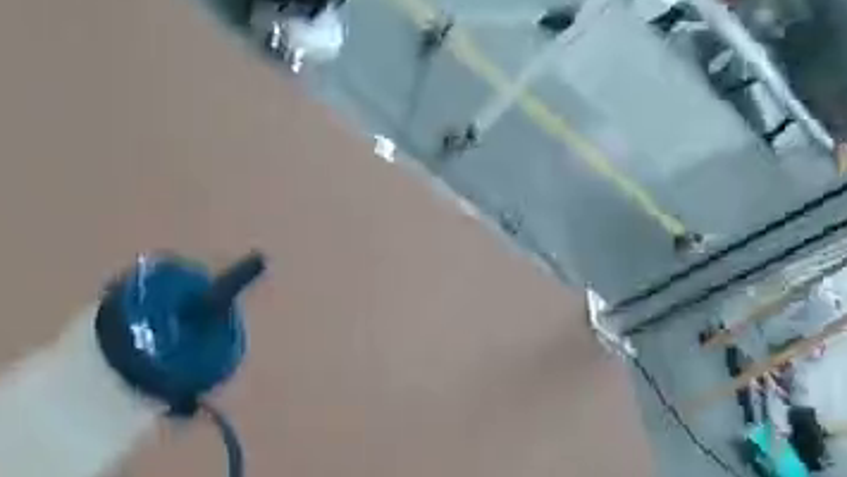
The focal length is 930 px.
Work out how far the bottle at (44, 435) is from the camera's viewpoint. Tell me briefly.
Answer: It's 36 centimeters away.
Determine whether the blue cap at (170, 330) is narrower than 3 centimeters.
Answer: no
